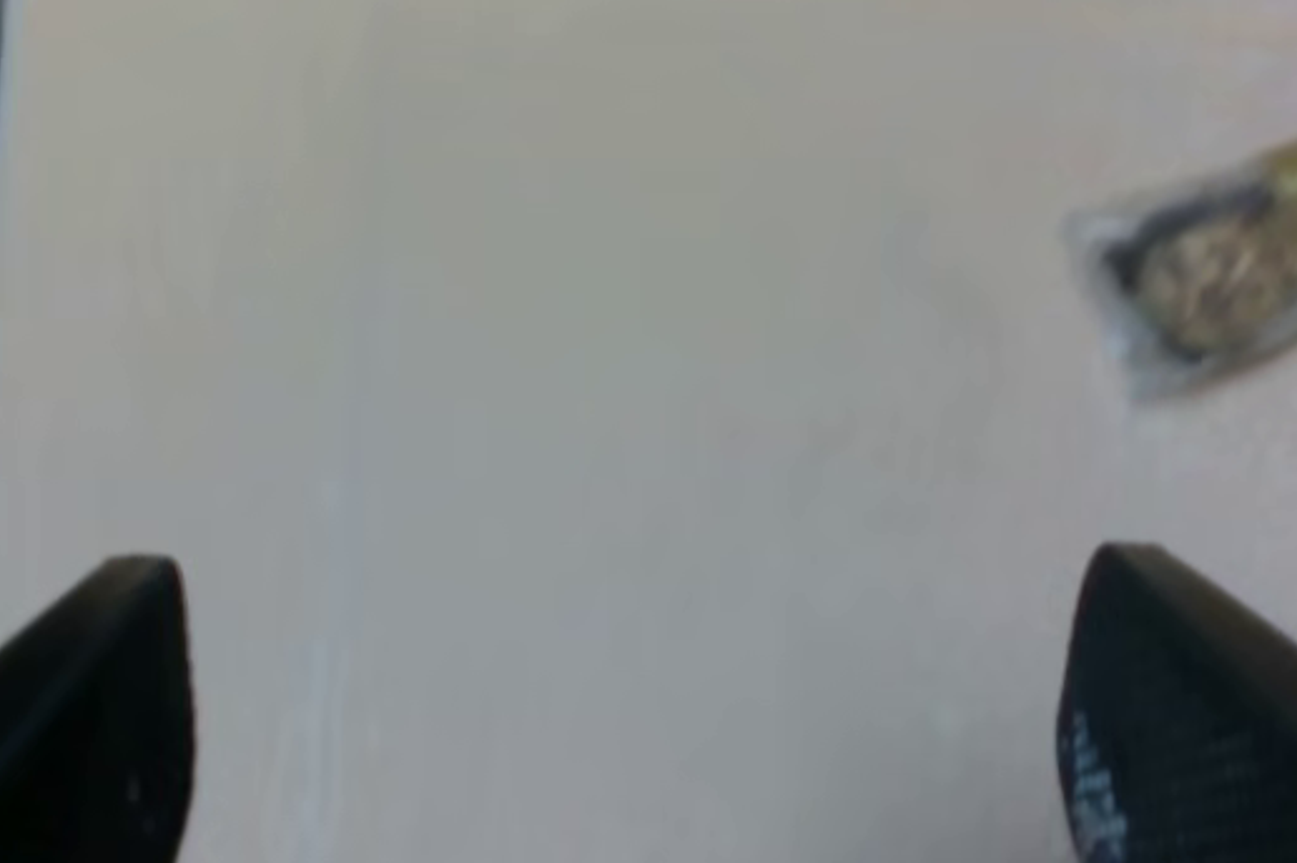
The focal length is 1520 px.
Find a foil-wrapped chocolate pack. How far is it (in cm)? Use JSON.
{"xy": [1238, 259], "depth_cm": 34.3}
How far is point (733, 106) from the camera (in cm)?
39.1
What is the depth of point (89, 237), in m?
0.408
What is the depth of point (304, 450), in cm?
39.0
